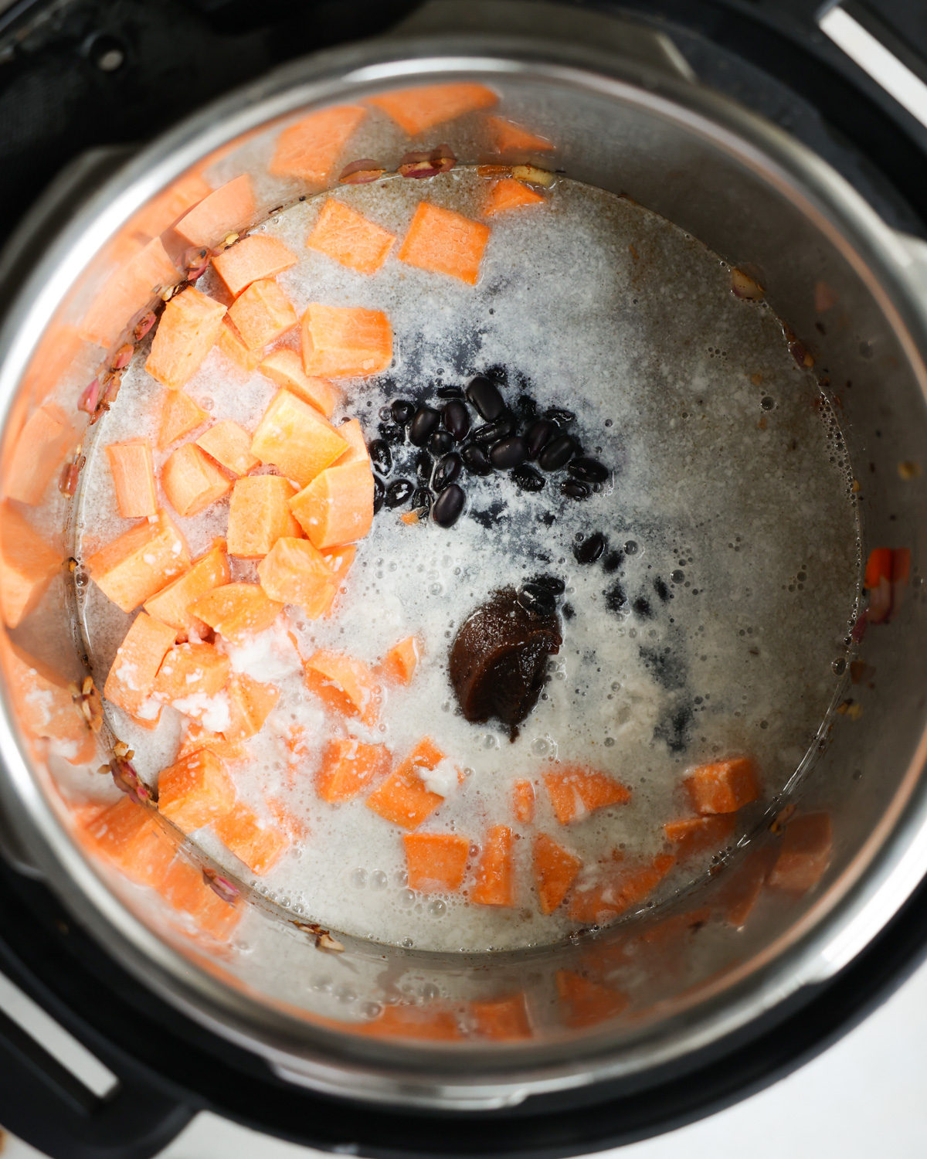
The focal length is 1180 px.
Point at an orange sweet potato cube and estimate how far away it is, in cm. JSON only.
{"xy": [139, 562], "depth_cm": 31.3}
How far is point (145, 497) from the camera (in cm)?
31.6
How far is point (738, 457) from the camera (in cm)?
32.6
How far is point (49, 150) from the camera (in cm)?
25.2
